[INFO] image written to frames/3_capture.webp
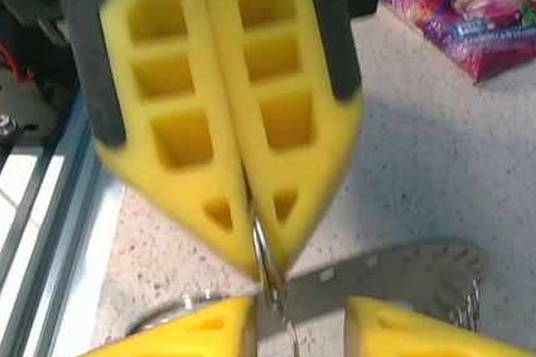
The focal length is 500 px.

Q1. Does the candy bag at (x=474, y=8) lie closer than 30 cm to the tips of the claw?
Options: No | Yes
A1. No

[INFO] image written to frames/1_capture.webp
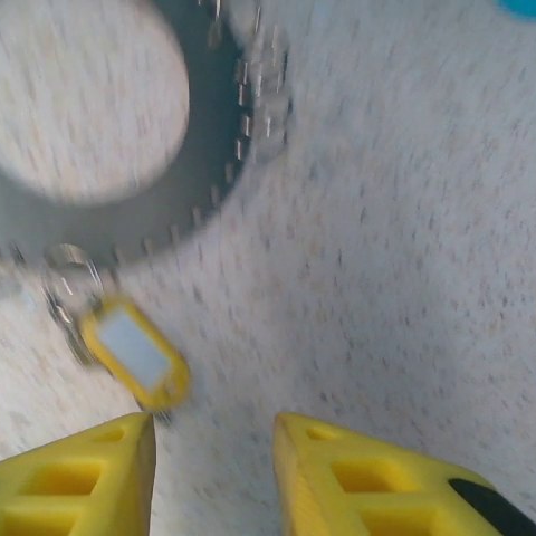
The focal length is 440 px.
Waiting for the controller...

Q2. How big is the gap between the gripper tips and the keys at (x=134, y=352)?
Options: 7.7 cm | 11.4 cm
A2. 7.7 cm

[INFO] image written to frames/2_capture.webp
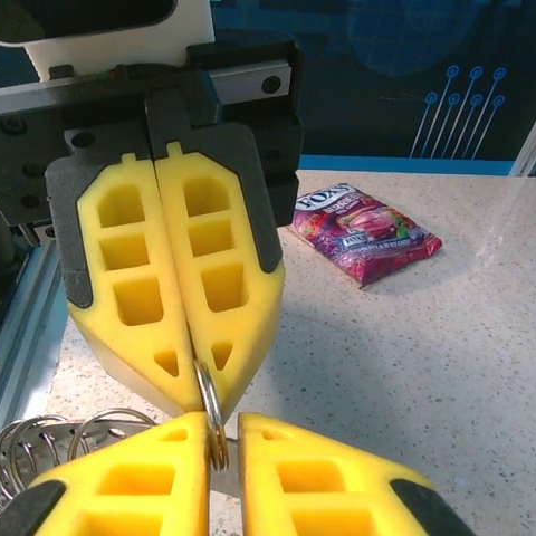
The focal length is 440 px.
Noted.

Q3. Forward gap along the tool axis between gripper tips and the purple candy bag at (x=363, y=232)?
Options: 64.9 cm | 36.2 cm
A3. 36.2 cm

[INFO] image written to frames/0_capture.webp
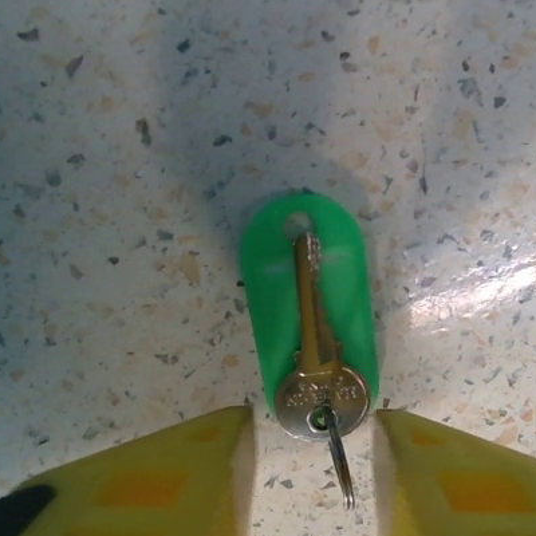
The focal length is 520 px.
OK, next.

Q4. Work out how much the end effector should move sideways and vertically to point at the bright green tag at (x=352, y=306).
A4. Right: 0.7 cm / up: 1.9 cm.

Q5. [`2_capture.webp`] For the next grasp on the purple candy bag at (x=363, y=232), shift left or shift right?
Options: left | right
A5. right

